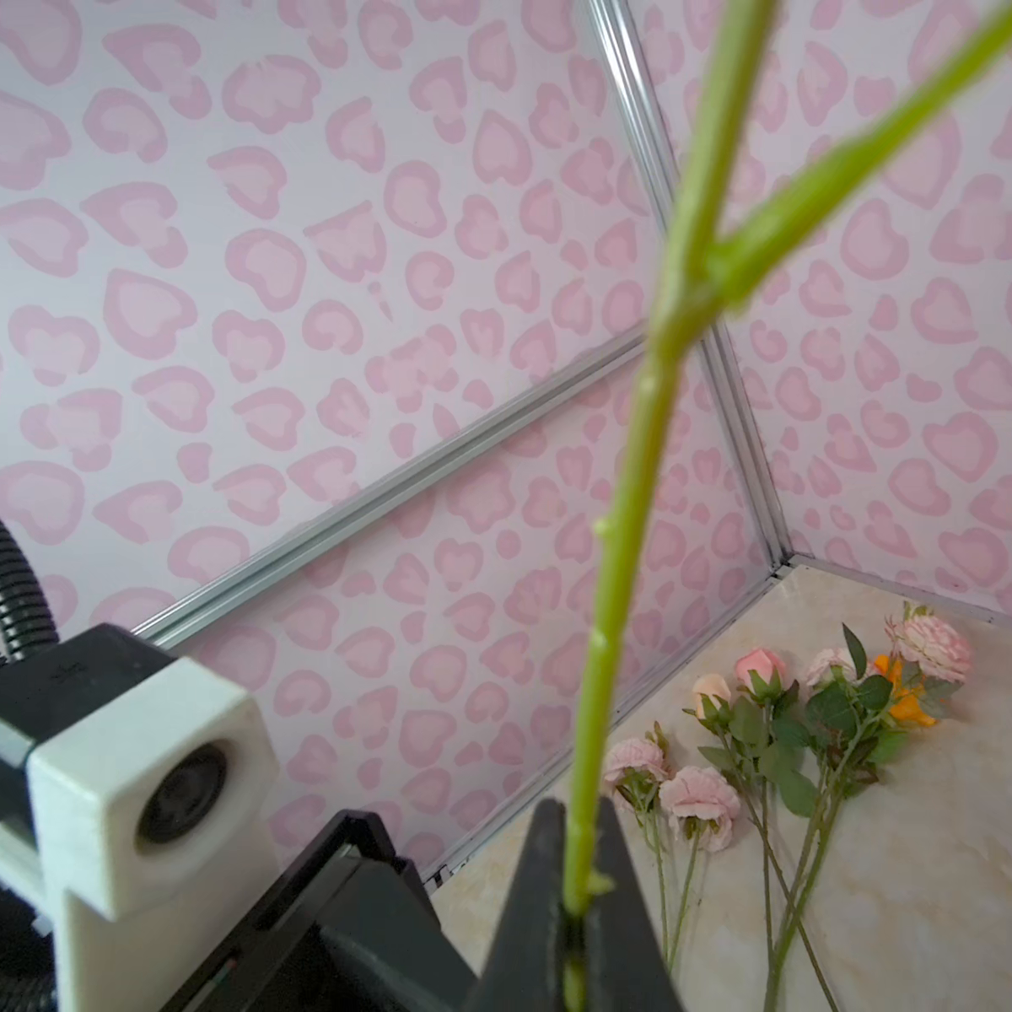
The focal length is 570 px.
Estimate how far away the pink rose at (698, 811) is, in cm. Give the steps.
True size ≈ 6.9 cm
Opposite edges: (677, 830), (729, 784)
Size in pixels = √((729 - 677)² + (830 - 784)²) = 69 px
Depth = focal length · true size / size in pixels = 570 · 6.9 / 69 = 57.0 cm
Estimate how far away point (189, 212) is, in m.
0.533
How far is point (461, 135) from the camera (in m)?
0.627
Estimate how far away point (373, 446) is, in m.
0.636
